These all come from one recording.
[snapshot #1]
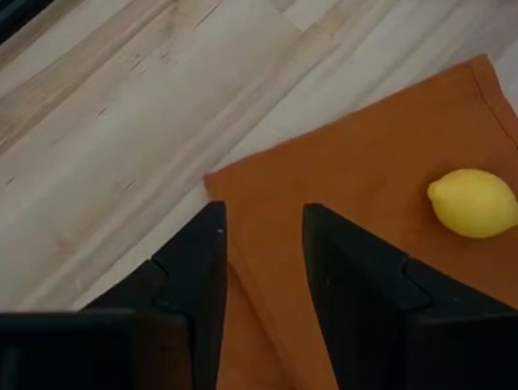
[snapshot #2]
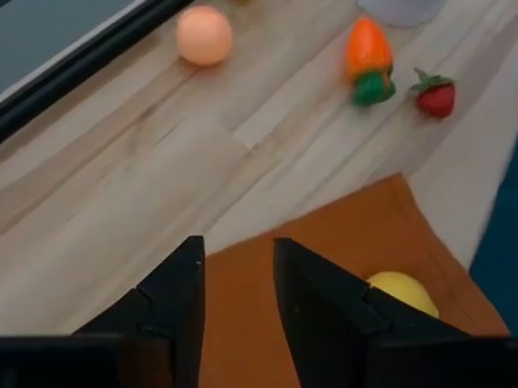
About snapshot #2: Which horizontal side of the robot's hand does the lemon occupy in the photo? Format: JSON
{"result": "right"}
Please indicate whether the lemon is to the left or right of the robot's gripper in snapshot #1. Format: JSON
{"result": "right"}
